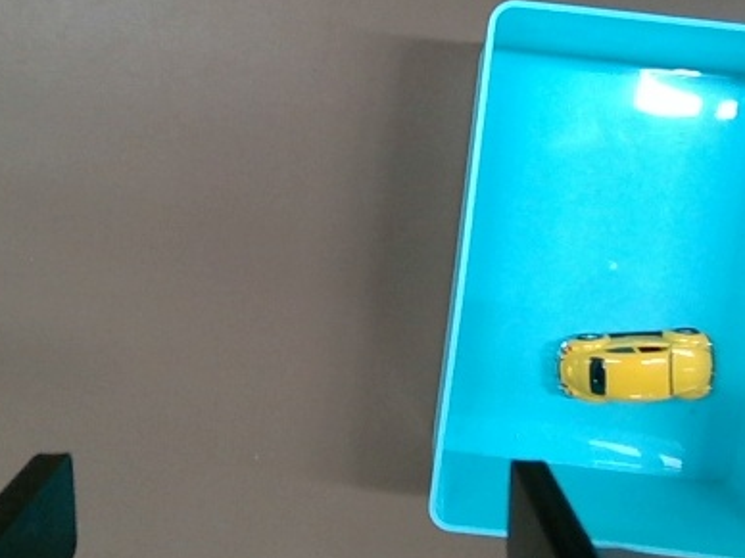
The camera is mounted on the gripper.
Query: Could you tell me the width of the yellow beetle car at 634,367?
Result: I'd put it at 0.04 meters.
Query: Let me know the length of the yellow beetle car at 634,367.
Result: Best guess, 0.10 meters.
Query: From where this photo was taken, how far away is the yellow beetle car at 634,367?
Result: Maybe 0.49 meters.
